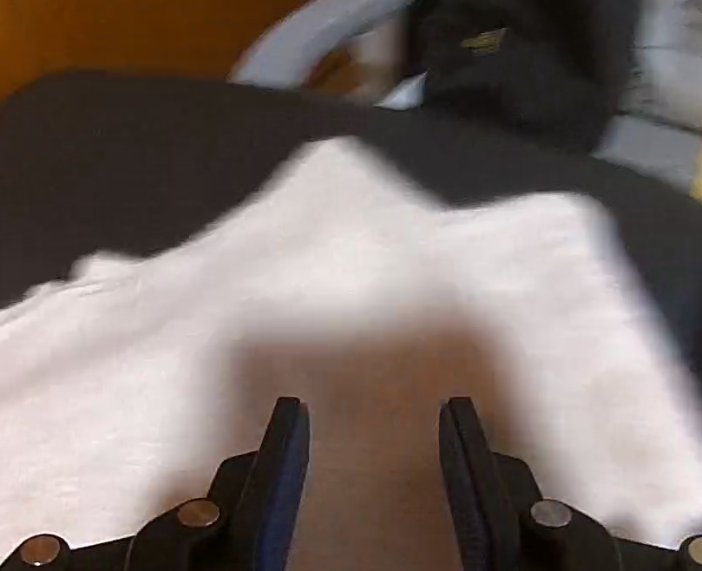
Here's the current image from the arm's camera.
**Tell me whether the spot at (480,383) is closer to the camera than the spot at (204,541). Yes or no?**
No.

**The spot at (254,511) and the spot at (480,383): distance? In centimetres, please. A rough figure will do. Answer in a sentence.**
That's roughly 11 centimeters.

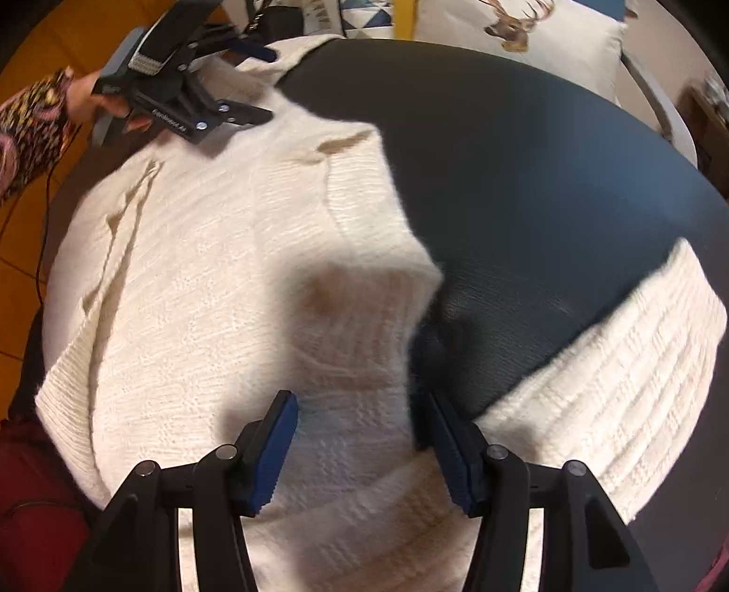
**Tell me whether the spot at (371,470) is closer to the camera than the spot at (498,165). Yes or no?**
Yes.

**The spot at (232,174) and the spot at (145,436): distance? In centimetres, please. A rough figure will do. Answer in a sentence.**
That's roughly 17 centimeters.

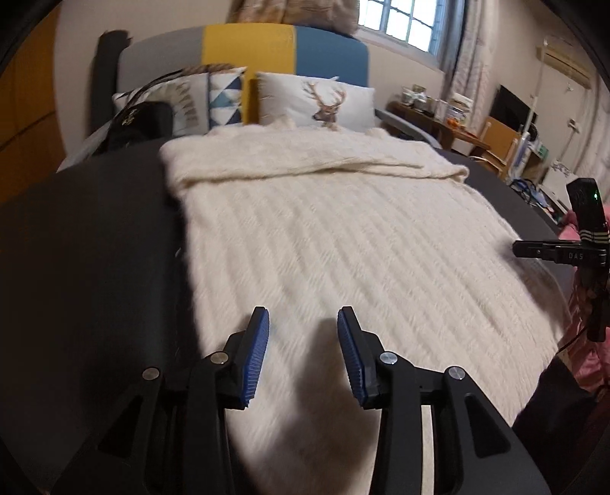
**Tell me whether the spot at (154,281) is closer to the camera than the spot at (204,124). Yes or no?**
Yes.

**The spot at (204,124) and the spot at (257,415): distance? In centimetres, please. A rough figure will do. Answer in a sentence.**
That's roughly 82 centimeters.

